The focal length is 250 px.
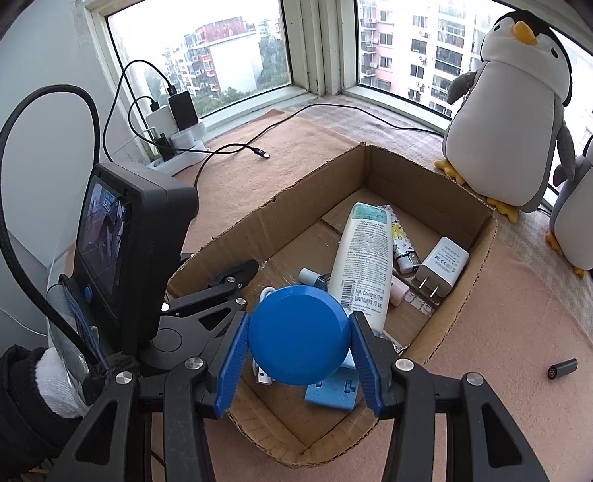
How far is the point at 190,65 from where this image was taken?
0.36 meters

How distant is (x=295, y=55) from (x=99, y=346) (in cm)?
62.1

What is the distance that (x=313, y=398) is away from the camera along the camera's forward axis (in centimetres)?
14.9

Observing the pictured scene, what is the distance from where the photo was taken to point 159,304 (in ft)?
0.33

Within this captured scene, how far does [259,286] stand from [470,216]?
0.721 feet

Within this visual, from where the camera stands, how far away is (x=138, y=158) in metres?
0.35

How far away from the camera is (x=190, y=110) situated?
0.35 meters

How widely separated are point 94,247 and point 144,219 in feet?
0.15

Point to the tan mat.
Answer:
(496, 375)

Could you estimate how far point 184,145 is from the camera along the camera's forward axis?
1.178 ft

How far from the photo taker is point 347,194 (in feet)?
0.94

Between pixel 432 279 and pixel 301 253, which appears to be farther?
pixel 301 253

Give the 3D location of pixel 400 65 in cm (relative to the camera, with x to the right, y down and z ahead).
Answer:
(21.7, -37.6, 38.7)

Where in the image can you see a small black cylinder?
[562,368]

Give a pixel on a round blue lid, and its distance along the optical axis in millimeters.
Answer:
[299, 335], 101 millimeters

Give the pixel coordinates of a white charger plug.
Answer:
[442,266]

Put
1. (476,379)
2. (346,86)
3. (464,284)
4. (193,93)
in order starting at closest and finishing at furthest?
(476,379) < (464,284) < (193,93) < (346,86)

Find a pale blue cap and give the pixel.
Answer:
[309, 277]

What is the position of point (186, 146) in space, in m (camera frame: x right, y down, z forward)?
(-0.184, -0.161, 0.361)

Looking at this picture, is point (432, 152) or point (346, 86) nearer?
point (432, 152)

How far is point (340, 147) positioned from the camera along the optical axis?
36.0 cm

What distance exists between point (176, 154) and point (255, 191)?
0.572 feet
